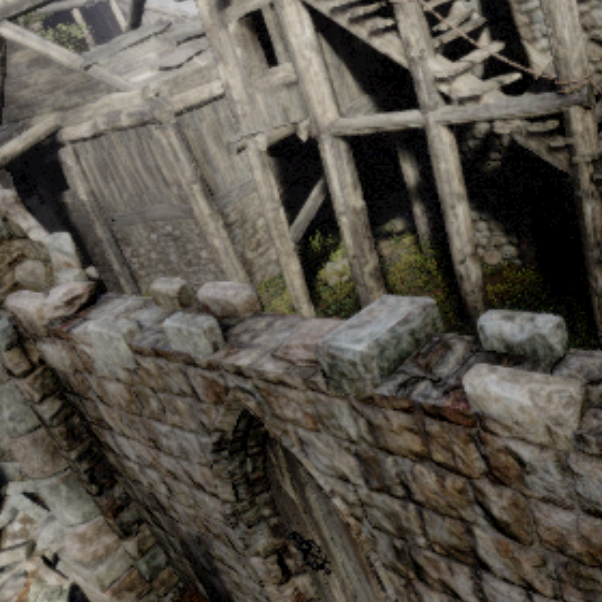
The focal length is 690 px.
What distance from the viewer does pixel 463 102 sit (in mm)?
9814

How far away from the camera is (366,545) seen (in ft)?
17.4

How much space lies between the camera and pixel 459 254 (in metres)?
11.2

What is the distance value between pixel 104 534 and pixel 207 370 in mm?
4671

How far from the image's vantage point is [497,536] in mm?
4171

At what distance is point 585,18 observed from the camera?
33.1 ft

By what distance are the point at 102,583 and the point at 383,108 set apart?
8.94m

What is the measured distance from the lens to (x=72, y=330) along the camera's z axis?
743cm

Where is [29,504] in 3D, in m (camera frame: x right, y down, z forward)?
(-4.45, 3.41, 12.52)

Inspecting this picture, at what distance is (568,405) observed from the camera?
3279mm

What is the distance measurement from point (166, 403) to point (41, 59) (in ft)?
48.6

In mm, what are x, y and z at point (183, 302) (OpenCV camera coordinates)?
(-1072, 3, 6847)

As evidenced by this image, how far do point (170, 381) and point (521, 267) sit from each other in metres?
8.66

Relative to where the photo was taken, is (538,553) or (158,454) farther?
(158,454)

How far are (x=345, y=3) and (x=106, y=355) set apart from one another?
6559 mm

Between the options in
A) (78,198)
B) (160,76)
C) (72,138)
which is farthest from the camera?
(78,198)

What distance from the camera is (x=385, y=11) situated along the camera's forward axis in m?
12.6

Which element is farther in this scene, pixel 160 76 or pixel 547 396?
pixel 160 76

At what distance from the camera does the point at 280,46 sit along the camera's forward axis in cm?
1199

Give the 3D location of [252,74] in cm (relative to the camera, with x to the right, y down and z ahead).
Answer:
(-81, -415, 1275)

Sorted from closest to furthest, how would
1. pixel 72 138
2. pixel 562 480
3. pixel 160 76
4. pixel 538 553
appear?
pixel 562 480
pixel 538 553
pixel 160 76
pixel 72 138

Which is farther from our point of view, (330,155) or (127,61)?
(127,61)

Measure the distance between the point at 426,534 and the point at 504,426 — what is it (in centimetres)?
141
